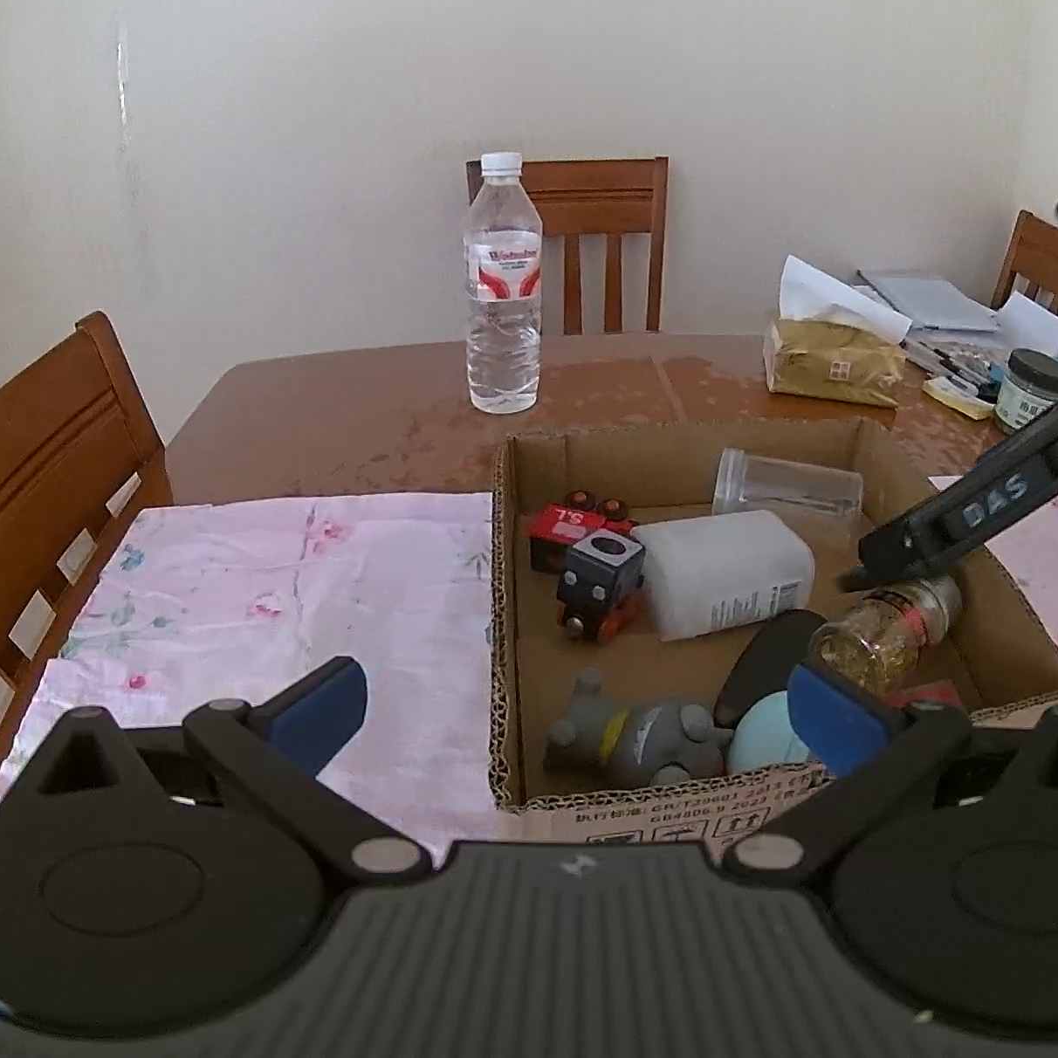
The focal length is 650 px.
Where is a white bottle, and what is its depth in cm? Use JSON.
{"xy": [504, 224], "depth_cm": 46.9}
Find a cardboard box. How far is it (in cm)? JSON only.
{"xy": [1004, 665], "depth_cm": 27.0}
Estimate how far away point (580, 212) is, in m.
1.164
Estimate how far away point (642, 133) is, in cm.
113.4
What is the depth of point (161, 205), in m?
1.061
